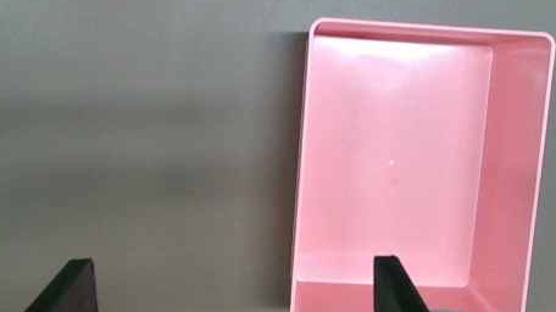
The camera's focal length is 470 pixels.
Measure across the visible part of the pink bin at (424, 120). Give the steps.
True size ≈ 24.8 cm
Edge pixels: (299, 177), (536, 192)
Size in pixels = √((536 − 299)² + (192 − 177)²) = 237 px
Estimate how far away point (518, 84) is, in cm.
49.9
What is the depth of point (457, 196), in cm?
56.4
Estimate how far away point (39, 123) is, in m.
0.542
